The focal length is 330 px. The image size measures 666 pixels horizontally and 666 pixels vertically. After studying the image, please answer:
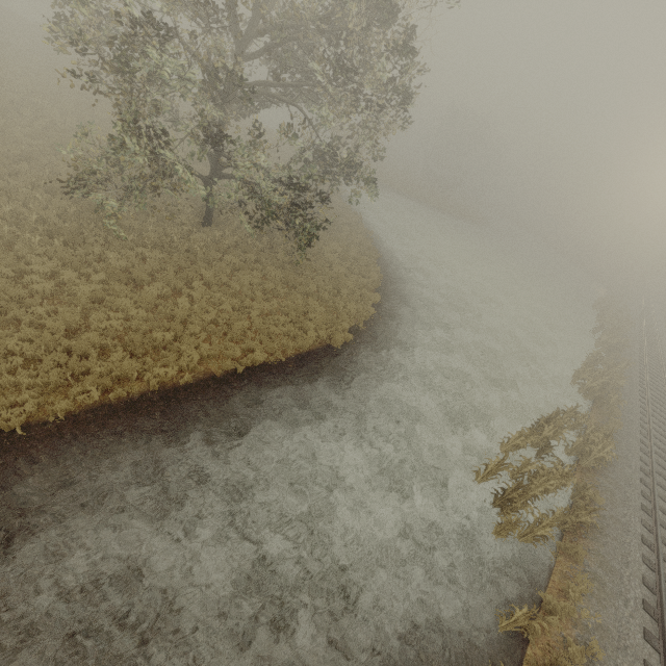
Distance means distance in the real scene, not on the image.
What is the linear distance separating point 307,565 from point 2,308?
1095 cm

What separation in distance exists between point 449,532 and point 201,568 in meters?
7.23

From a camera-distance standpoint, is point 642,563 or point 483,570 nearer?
point 483,570

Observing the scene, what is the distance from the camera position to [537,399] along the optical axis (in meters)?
18.9

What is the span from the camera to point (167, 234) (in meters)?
15.4

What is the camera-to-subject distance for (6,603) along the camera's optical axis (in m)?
5.83

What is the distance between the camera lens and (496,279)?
34.0 meters

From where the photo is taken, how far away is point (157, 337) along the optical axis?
10.6m

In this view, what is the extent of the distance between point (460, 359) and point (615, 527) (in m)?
9.12

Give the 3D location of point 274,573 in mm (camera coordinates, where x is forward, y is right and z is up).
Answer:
(7734, -1366, -5595)

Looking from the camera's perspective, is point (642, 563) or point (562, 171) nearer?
point (642, 563)

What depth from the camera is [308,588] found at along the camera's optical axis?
25.5ft

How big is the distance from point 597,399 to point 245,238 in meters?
23.0

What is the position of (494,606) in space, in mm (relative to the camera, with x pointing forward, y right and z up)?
(9117, 4430, -7479)

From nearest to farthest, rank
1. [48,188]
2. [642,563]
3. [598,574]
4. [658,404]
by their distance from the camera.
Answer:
[598,574] < [642,563] < [48,188] < [658,404]

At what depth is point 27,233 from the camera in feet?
37.6

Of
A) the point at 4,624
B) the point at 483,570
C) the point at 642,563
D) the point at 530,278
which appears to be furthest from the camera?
the point at 530,278

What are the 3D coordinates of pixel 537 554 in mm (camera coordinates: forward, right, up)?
(10930, 6712, -7258)

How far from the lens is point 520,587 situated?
981 centimetres

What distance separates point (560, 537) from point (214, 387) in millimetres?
13073

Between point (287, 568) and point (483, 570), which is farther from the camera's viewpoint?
point (483, 570)
